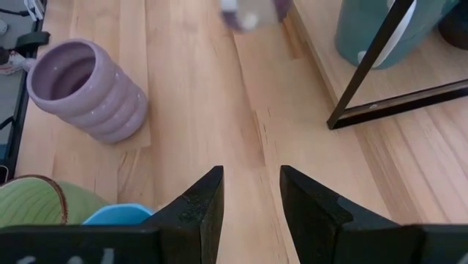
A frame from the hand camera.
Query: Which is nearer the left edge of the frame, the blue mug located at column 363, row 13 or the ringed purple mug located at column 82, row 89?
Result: the ringed purple mug
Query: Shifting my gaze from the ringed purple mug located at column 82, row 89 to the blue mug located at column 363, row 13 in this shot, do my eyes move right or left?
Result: right
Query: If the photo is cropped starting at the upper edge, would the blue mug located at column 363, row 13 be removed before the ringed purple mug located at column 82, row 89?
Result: yes
